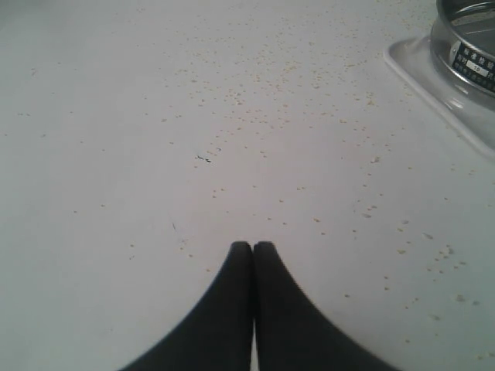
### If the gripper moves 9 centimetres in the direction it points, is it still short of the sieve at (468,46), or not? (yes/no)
yes

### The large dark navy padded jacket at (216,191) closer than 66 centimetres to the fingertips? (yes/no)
I don't see any large dark navy padded jacket in this image.

